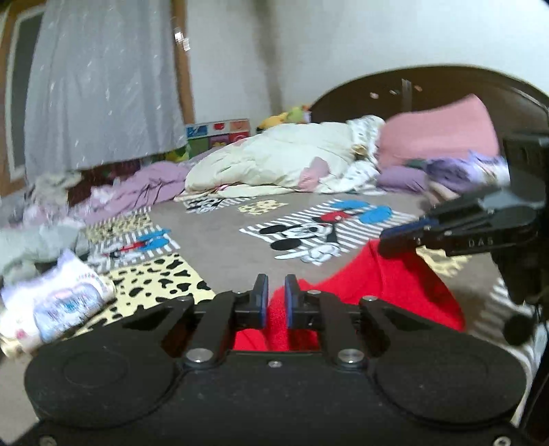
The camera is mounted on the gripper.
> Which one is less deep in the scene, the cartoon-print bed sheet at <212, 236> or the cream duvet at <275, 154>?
the cartoon-print bed sheet
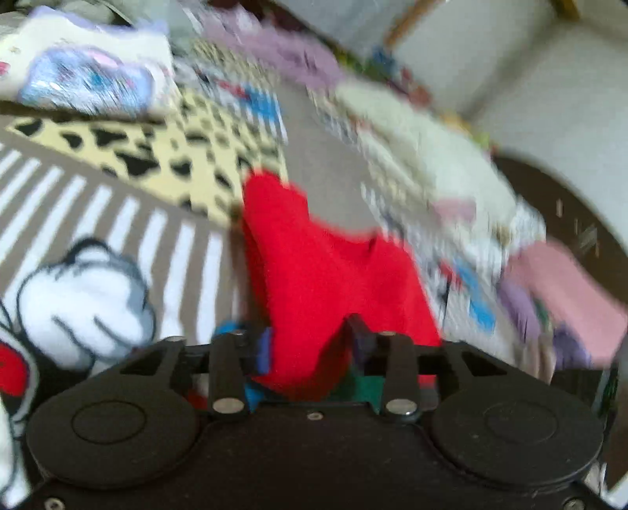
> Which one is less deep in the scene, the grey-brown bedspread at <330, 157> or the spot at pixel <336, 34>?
the grey-brown bedspread at <330, 157>
